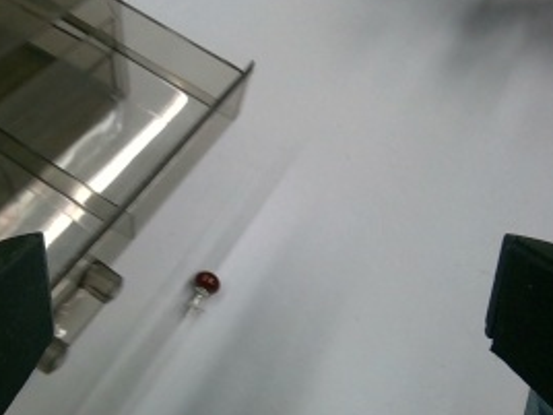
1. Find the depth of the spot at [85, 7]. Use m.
0.17 m
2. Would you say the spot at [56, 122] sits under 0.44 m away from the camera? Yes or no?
Yes
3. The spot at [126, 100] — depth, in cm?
24 cm
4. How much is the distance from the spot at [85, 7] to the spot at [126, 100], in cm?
7 cm
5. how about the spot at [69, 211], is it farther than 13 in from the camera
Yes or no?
No
